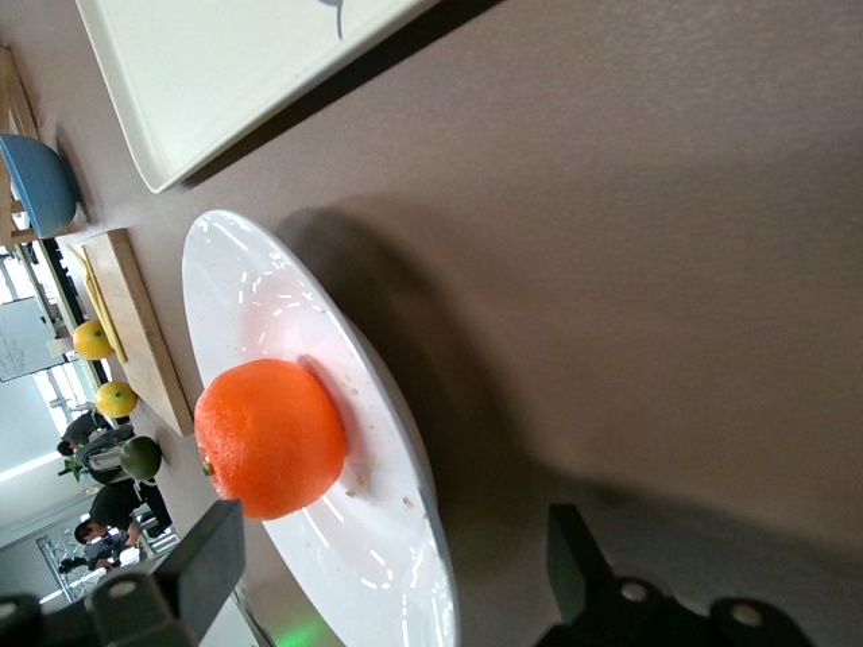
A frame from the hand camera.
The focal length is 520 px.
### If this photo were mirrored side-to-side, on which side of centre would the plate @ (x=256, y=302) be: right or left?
right

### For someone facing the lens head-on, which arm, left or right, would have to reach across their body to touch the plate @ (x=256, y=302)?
left

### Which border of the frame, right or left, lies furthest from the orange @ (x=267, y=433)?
right

